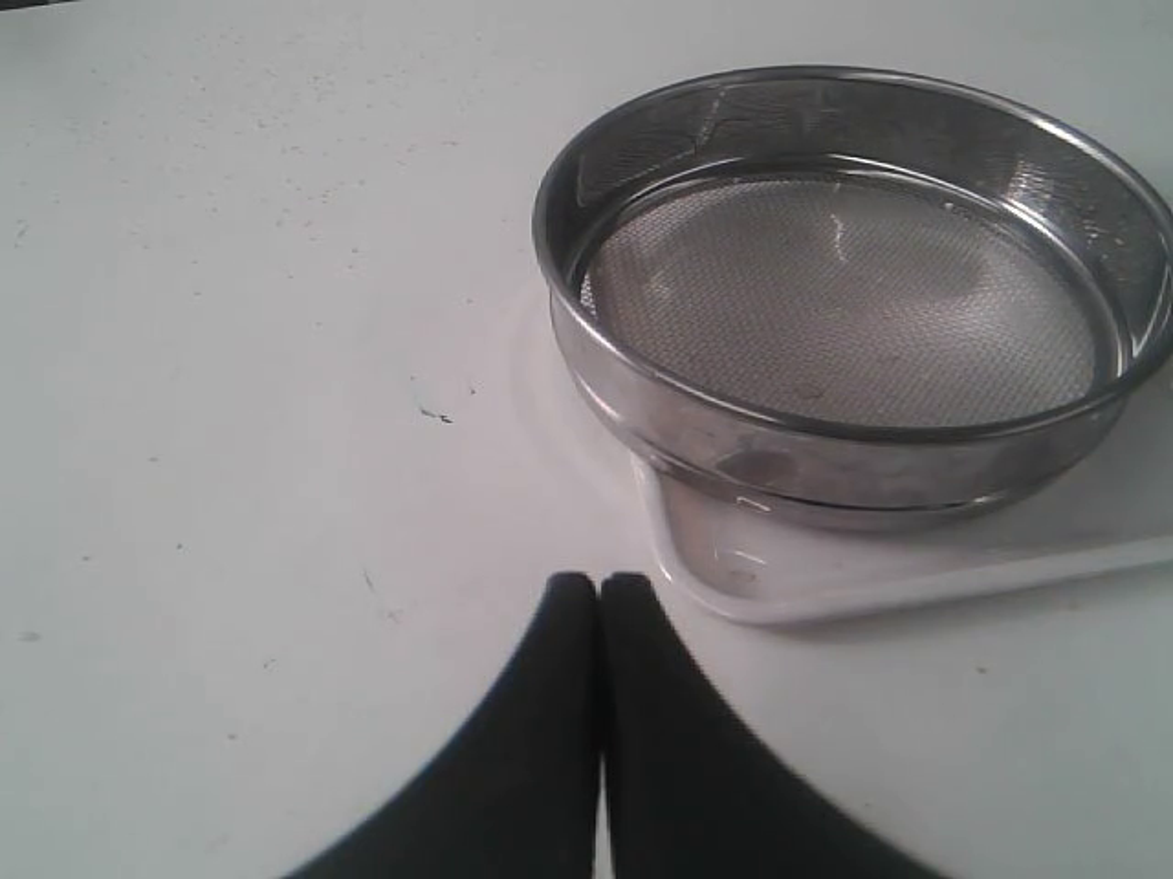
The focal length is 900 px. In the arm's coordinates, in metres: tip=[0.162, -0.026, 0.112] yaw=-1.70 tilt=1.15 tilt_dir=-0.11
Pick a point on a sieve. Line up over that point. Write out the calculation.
Sieve: at (856, 297)
Where the gripper would land: below the picture
Offset right in the picture ~ 0.099 m
Offset up in the picture ~ 0.209 m
Picture right, in the arm's axes = (cos(yaw), sin(yaw)) = (cos(-1.70), sin(-1.70)) = (-0.129, -0.992)
Picture up, in the arm's axes = (-sin(yaw), cos(yaw)) = (0.992, -0.129)
Move = offset right * picture right + offset up * picture up = 0.099 * (-0.129, -0.992) + 0.209 * (0.992, -0.129) = (0.195, -0.125) m
Goal = tip + move = (0.162, -0.026) + (0.195, -0.125) = (0.357, -0.151) m
Length of the move = sqrt(0.195**2 + (-0.125)**2) = 0.232 m
Lined up already (within 0.02 m)? 0.232 >= 0.02, so no
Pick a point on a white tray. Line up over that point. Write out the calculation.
White tray: at (756, 568)
Where the gripper would land: below the picture
Offset right in the picture ~ 0.046 m
Offset up in the picture ~ 0.094 m
Picture right, in the arm's axes = (cos(yaw), sin(yaw)) = (cos(-1.70), sin(-1.70)) = (-0.129, -0.992)
Picture up, in the arm's axes = (-sin(yaw), cos(yaw)) = (0.992, -0.129)
Move = offset right * picture right + offset up * picture up = 0.046 * (-0.129, -0.992) + 0.094 * (0.992, -0.129) = (0.087, -0.058) m
Goal = tip + move = (0.162, -0.026) + (0.087, -0.058) = (0.249, -0.084) m
Length of the move = sqrt(0.087**2 + (-0.058)**2) = 0.105 m
Lined up already (within 0.02 m)? 0.105 >= 0.02, so no
